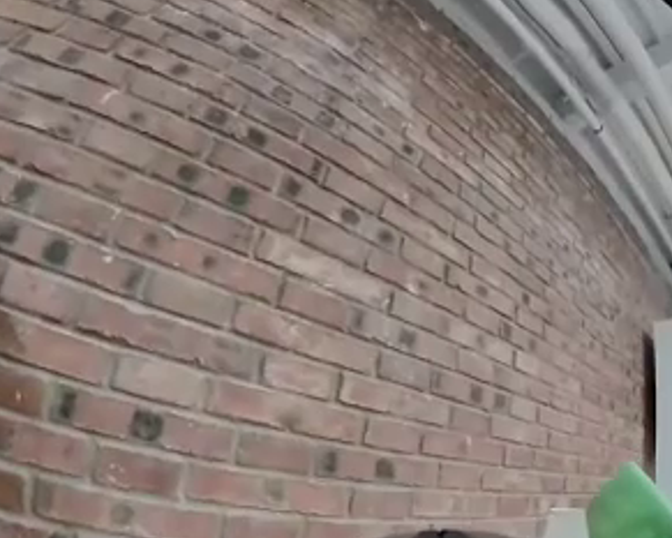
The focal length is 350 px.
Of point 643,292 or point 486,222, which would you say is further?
point 643,292

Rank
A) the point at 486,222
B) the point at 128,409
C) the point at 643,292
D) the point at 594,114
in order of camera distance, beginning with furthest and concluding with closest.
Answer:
the point at 643,292 > the point at 594,114 > the point at 486,222 > the point at 128,409

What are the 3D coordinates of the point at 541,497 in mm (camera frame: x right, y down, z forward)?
(495, 568, 641)

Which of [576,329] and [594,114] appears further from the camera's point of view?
[594,114]

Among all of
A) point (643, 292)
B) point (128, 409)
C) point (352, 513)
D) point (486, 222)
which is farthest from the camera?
point (643, 292)

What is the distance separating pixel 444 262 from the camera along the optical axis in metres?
0.741

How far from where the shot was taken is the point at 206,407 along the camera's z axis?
0.458 m

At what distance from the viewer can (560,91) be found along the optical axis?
1400 millimetres

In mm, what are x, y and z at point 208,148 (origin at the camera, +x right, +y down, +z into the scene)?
(-207, -195, 594)

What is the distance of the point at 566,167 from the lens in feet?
4.181

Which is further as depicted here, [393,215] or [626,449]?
[626,449]

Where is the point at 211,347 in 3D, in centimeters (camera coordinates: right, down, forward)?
(-17.5, 10.1, 49.1)

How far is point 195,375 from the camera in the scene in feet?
1.537

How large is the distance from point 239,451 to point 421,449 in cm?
32.0

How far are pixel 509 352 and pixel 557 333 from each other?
0.883ft

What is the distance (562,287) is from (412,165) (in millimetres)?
631

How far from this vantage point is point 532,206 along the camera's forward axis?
1010 millimetres

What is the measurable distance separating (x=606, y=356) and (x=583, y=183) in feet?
2.631

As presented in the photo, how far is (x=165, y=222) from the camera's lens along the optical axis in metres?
0.525

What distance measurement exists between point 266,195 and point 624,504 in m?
0.617

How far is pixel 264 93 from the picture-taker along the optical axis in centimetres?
67.9

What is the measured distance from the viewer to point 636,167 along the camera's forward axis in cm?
143.8

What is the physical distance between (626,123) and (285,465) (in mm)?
1739
